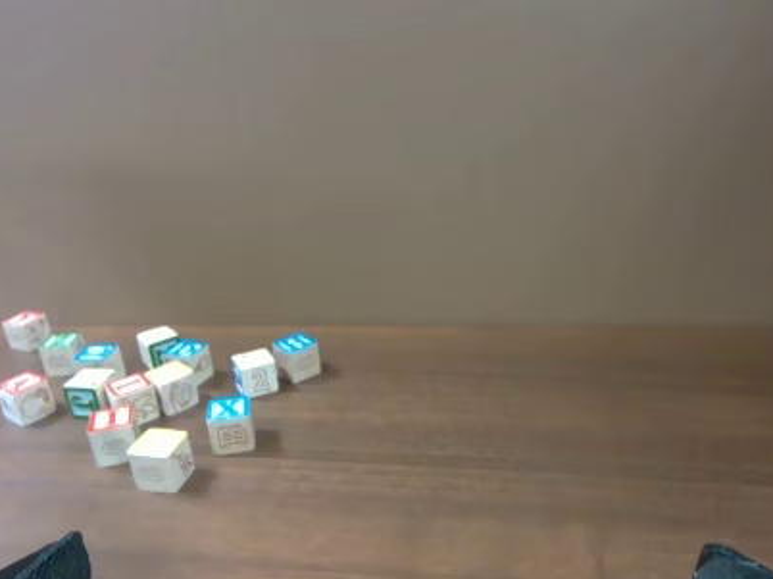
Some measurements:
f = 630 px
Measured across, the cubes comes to 4 centimetres.
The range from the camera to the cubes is 40 centimetres.
